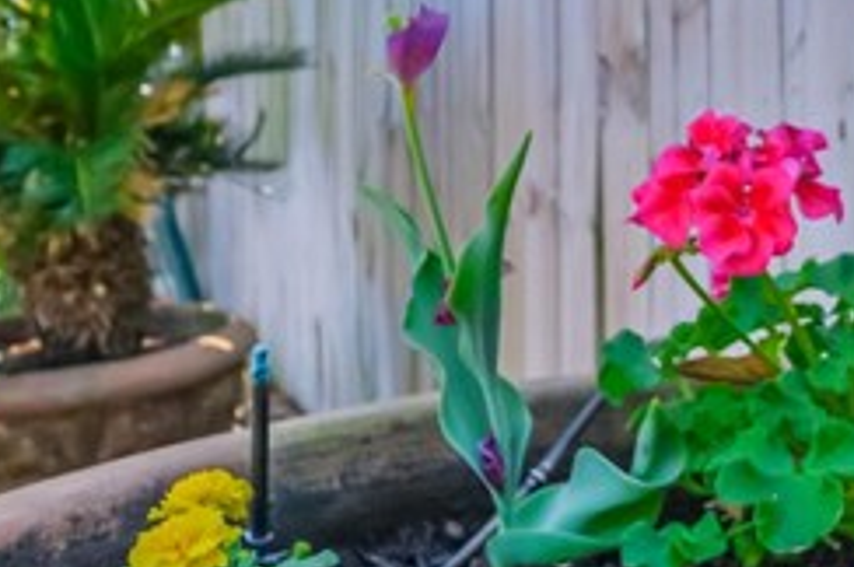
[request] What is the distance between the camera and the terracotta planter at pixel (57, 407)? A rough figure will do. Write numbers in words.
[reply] one hundred ninety-four centimetres
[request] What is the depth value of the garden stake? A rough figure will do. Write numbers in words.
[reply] ninety-five centimetres
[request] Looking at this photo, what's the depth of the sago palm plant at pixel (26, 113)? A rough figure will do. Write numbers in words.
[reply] two hundred thirteen centimetres
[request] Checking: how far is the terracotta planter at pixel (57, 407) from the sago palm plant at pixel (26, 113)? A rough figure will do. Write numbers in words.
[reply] forty-six centimetres
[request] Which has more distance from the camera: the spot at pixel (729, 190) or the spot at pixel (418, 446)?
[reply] the spot at pixel (418, 446)
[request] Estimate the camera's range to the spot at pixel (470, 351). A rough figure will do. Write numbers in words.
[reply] one hundred one centimetres
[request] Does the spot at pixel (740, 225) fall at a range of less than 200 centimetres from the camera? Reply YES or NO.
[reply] YES
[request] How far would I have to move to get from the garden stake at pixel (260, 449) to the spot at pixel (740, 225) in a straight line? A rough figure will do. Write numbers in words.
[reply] thirty-four centimetres
